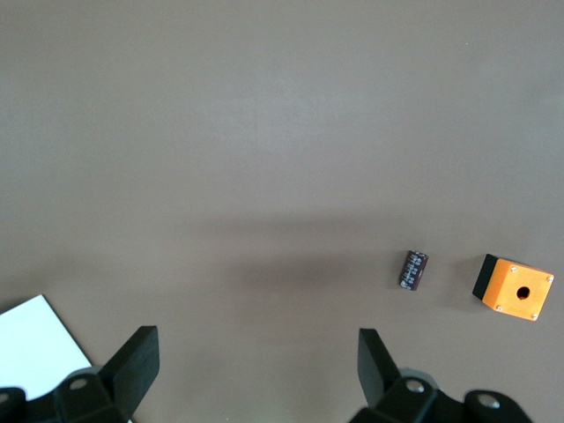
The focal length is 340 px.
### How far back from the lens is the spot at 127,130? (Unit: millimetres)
552 mm.

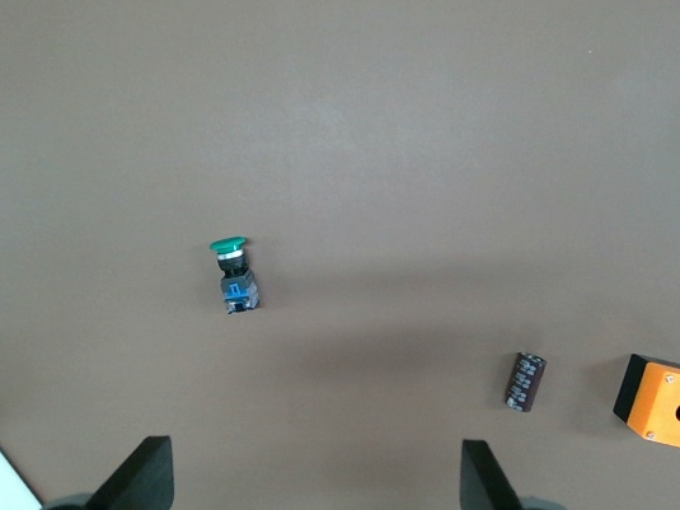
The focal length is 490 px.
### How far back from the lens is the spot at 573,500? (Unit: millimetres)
580 mm.

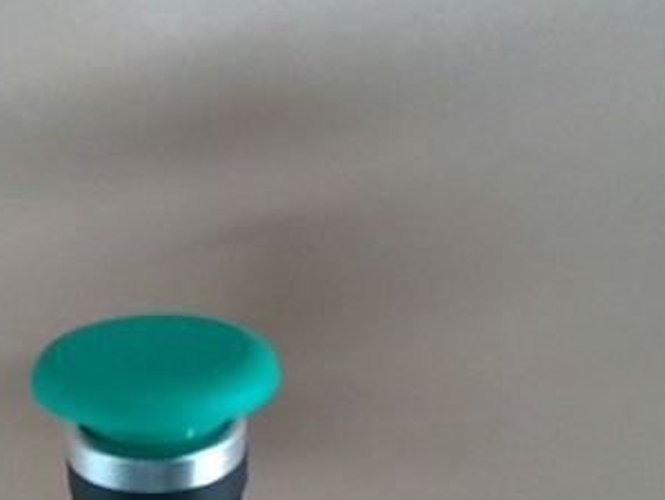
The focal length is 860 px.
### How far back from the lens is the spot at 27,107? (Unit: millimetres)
268 mm.

